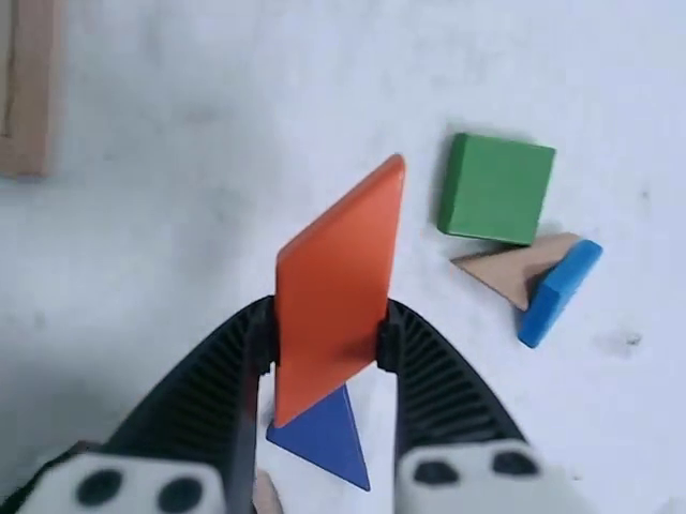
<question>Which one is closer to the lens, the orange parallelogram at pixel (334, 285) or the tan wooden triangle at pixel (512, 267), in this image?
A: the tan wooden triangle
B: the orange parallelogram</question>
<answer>B</answer>
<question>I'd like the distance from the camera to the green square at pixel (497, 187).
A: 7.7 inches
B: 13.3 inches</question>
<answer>A</answer>
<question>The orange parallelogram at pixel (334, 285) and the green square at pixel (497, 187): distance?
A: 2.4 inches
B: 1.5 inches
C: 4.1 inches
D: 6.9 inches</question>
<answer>C</answer>
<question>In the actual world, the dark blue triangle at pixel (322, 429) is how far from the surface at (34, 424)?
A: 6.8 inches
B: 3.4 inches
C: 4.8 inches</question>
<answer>C</answer>
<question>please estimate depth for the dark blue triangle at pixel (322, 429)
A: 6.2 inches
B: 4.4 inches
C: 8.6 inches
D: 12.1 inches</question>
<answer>C</answer>
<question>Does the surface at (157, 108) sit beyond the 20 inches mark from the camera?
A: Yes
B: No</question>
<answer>B</answer>
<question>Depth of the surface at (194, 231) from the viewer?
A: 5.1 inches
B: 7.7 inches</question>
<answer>B</answer>
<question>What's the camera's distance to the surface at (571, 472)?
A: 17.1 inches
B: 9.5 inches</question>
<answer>B</answer>
